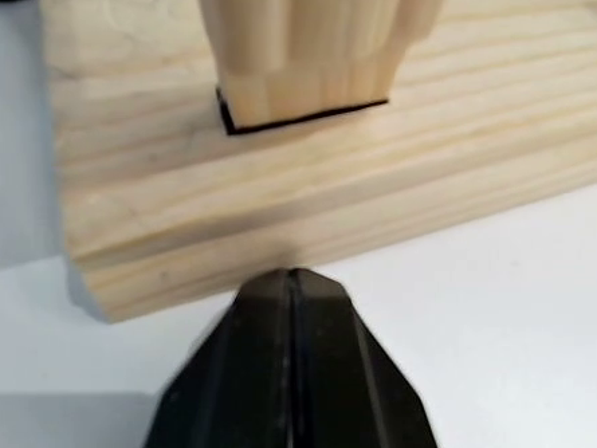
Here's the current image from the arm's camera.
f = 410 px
The seat board seen at (380,183) sits 8.8 cm from the camera.
Relative to the surface at (168,331), the surface at (573,22) is further back by 3.8 cm.
The surface at (511,252) sits 10.9 cm from the camera.
In this image, the depth of the surface at (98,153) is roughly 8.5 cm.
Measured from the camera, the surface at (175,137) is 8.9 cm away.
The depth of the surface at (152,338) is 8.8 cm.
From the viewpoint of this photo, the surface at (263,276) is 8.3 cm away.
